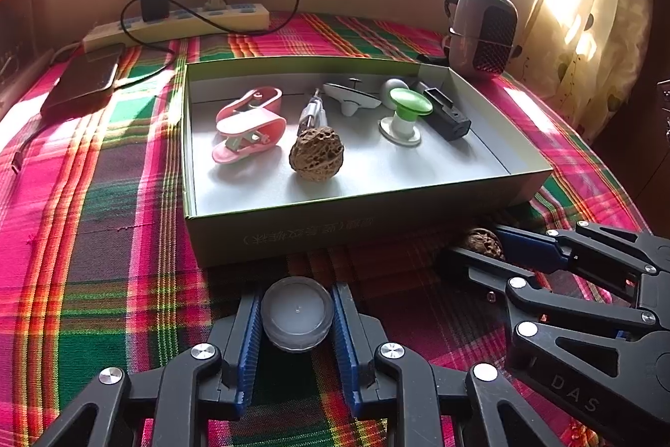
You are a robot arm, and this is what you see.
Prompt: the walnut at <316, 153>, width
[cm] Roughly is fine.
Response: 3cm

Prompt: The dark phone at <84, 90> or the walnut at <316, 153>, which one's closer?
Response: The walnut

